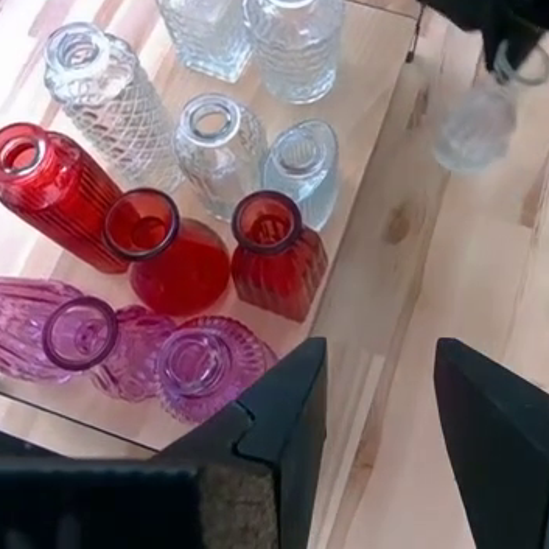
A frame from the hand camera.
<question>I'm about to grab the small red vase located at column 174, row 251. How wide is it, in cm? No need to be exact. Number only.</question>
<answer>6</answer>
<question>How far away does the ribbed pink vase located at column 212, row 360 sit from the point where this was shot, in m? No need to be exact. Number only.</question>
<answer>0.24</answer>
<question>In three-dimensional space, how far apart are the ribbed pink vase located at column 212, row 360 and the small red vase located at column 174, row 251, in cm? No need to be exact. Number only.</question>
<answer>9</answer>
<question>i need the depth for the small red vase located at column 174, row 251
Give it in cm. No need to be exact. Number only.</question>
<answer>30</answer>
